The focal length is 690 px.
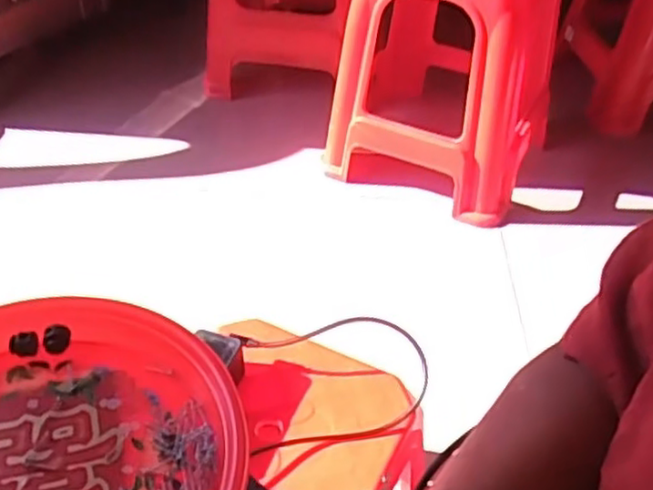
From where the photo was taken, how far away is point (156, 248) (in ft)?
5.218

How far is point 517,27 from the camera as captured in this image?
3.916 feet

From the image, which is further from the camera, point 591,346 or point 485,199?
point 485,199

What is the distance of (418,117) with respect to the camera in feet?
5.818

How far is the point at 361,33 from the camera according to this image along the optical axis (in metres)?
1.324

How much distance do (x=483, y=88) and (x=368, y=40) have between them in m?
0.257

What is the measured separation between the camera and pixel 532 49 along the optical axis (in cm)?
134.4

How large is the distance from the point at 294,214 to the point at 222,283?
248 mm

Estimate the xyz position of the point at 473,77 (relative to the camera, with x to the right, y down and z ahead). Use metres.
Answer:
(0.264, -0.302, 1.256)

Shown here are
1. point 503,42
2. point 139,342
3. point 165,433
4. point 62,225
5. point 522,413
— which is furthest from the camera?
point 62,225

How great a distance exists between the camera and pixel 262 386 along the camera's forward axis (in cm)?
70.8

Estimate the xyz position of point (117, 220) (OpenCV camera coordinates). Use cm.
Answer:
(-46.7, -5.4, 152.7)

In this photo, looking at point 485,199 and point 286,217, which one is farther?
point 286,217

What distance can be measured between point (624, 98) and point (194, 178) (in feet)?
3.208

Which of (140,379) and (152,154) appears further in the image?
(152,154)

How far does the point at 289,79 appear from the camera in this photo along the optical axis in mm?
1661

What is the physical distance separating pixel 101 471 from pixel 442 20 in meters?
1.425

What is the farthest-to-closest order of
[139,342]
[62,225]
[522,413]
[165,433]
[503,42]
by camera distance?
[62,225]
[503,42]
[139,342]
[165,433]
[522,413]

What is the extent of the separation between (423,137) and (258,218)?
1.508ft

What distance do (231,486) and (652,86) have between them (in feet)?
4.975

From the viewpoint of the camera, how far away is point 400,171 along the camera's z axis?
4.608 ft

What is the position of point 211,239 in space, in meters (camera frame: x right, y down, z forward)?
(-0.268, -0.014, 1.598)

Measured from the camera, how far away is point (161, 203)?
4.962 feet
